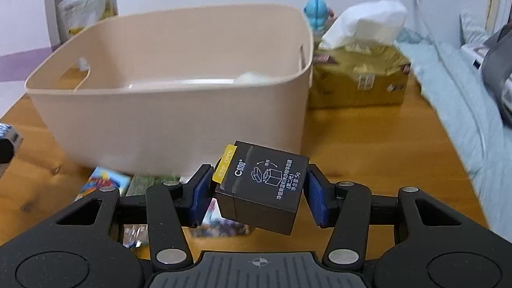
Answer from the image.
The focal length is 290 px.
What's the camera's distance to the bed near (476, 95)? 35.2 centimeters.
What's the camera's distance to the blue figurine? 55.6 centimeters.
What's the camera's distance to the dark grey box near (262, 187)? 11.6 centimeters.
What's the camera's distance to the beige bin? 20.9 centimeters.
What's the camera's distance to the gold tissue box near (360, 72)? 32.7 centimeters.
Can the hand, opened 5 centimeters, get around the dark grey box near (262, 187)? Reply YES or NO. YES.
